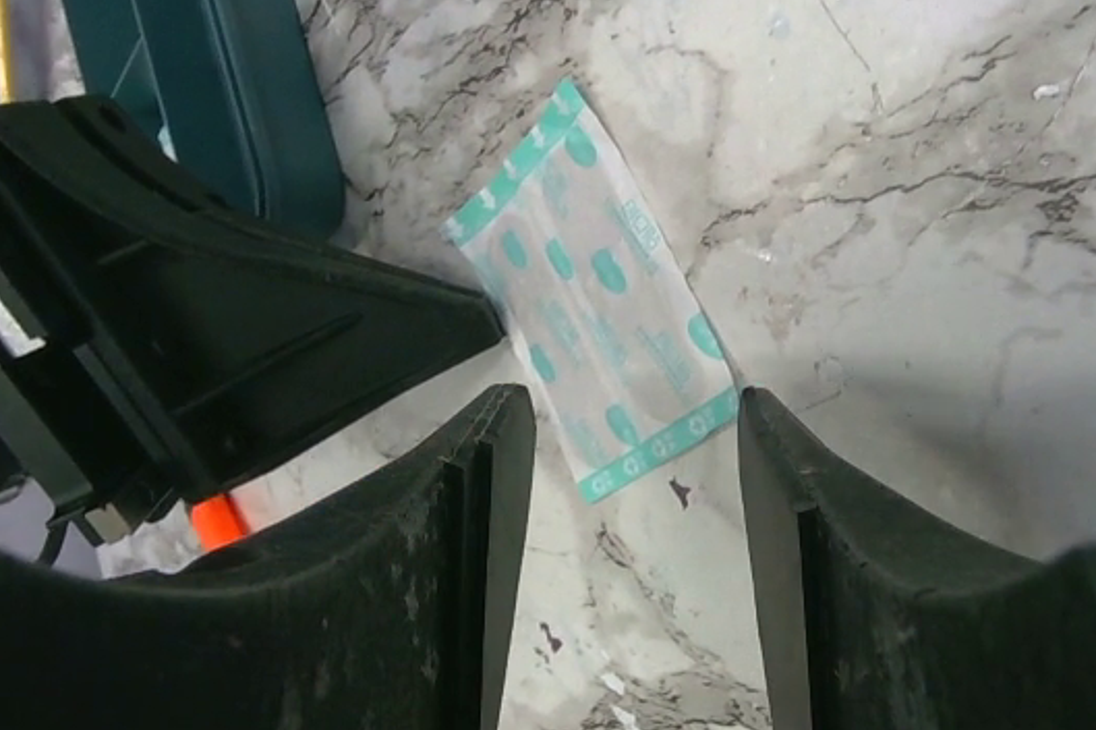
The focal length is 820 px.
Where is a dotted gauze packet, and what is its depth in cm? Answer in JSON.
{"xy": [562, 241], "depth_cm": 20.6}
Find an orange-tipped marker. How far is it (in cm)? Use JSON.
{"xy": [216, 521], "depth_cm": 39.1}
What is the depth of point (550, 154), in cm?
20.4
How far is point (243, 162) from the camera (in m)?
0.326
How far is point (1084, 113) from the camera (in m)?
0.122
